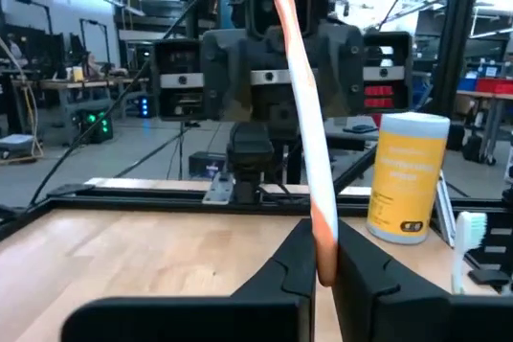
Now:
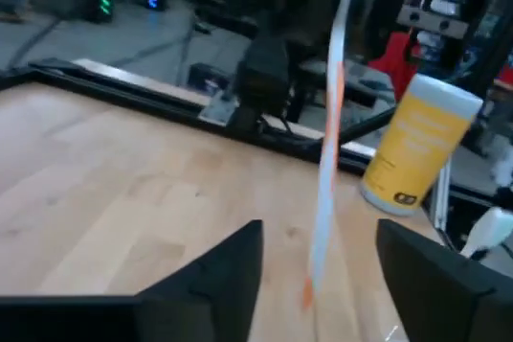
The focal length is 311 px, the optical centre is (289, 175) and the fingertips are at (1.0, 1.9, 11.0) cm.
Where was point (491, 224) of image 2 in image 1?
[464, 227]
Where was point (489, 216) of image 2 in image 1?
[460, 219]
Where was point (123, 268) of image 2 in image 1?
out of view
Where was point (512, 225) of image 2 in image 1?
[482, 222]
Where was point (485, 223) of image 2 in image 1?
[461, 227]
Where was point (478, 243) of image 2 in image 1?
[463, 248]
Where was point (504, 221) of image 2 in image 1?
[474, 220]
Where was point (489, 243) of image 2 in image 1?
[471, 244]
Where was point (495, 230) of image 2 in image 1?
[469, 231]
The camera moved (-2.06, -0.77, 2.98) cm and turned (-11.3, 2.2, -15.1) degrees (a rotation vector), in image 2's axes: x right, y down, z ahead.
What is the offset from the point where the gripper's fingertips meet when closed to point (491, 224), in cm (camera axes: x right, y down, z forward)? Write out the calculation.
In image 1: (464, 227)
Lens distortion: small
Without the rotation = (464, 227) rotated by (11.3, -2.2, 15.1) degrees = (434, 206)
Parallax in x = 434 − 491 = -57 px
Pixels from centre = 434 − 289 = 145 px
Depth = (focal length × move right − pixels from centre × move ahead) ÷ parallax = (311 × (-2.06) − 145 × 2.98) ÷ (-57) = (-640.66 − 432.1) ÷ (-57) = -1072.76 ÷ (-57) = 18.8 cm
Right of the camera ≈ 12.4 cm
Down from the camera ≈ 3.0 cm
From the fingertips = (right, down, depth) − fingertips = (12.4, 3.0, 18.8) − (1.0, 1.9, 11.0) = (11.4, 1.1, 7.8) cm
Would closing now pinch that exact spot? no
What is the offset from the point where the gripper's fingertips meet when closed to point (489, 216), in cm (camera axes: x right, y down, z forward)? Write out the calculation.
In image 1: (460, 219)
Lens distortion: small
Without the rotation = (460, 219) rotated by (11.3, -2.2, 15.1) degrees = (433, 198)
Parallax in x = 433 − 489 = -56 px
Pixels from centre = 433 − 289 = 144 px
Depth = (focal length × move right − pixels from centre × move ahead) ÷ parallax = (311 × (-2.06) − 144 × 2.98) ÷ (-56) = (-640.66 − 429.12) ÷ (-56) = -1069.78 ÷ (-56) = 19.1 cm
Right of the camera = (x − centre x) × depth ÷ focal length = (489 − 289) × 19.1 ÷ 311 = 12.3 cm
Down from the camera = (y − centre y) × depth ÷ focal length = (216 − 175) × 19.1 ÷ 311 = 2.5 cm
From the fingertips = (right, down, depth) − fingertips = (12.3, 2.5, 19.1) − (1.0, 1.9, 11.0) = (11.3, 0.6, 8.1) cm
Would closing now pinch that exact spot? no
